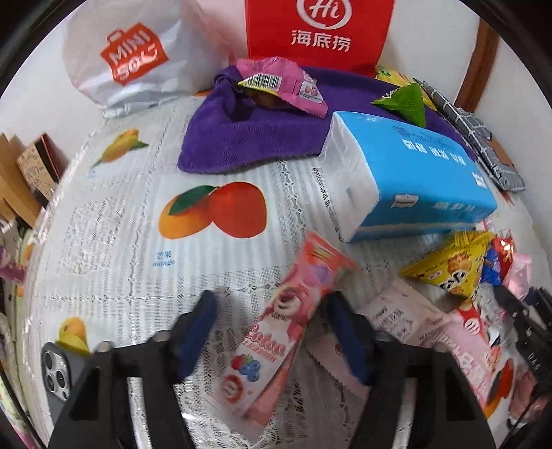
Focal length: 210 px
**Camera-to-green triangular pack located at (406, 99) range?
[A] 21 centimetres
[B] 40 centimetres**
A

**How much distance separates the camera from the long pink biscuit pack located at (276, 331)?
[A] 2 centimetres
[B] 3 centimetres
[C] 6 centimetres
[D] 9 centimetres**
D

**Can you measure the long pink biscuit pack located at (276, 331) to the blue tissue pack located at (414, 172)?
[A] 5 centimetres
[B] 7 centimetres
[C] 12 centimetres**
C

**I want to know how far point (384, 343) is from point (221, 93).
[A] 23 centimetres
[B] 16 centimetres**
A

**Checking: how far is the purple towel located at (248, 138) from my camera right now?
[A] 9 centimetres
[B] 25 centimetres
[C] 15 centimetres
[D] 43 centimetres**
C

**i need the depth for the blue tissue pack located at (414, 172)
[A] 10 centimetres
[B] 14 centimetres**
A

**Depth-wise, point (200, 67) or point (340, 138): which comes first?
[A] point (340, 138)
[B] point (200, 67)**
A

**What's the depth of point (384, 343) in this frame?
[A] 3 centimetres
[B] 2 centimetres
[C] 13 centimetres
[D] 7 centimetres**
D

